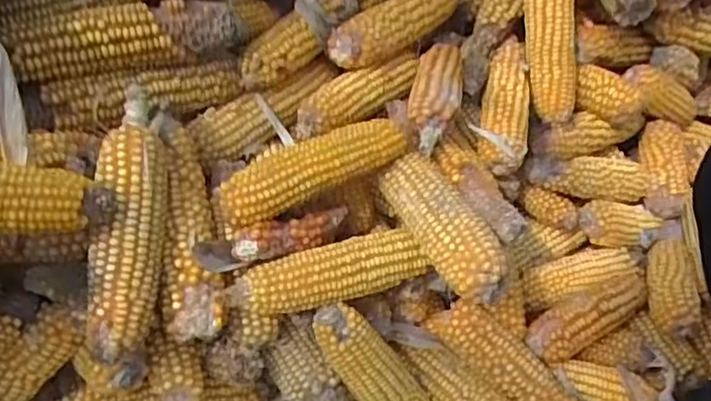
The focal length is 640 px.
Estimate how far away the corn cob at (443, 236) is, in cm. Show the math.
Edges: (392, 163), (495, 293)
Actual size: about 13.2 cm
Size in pixels = sqrt((495 - 392)^2 + (293 - 163)^2) = 166 px
Distance from the camera = focal length * actual size / size in pixels = 640 * 13.2 / 166 = 50.9 cm
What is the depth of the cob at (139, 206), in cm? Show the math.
Edges: (137, 85), (112, 363)
Actual size: about 19.6 cm
Size in pixels = sqrt((137 - 112)^2 + (363 - 85)^2) = 279 px
Distance from the camera = focal length * actual size / size in pixels = 640 * 19.6 / 279 = 45.0 cm
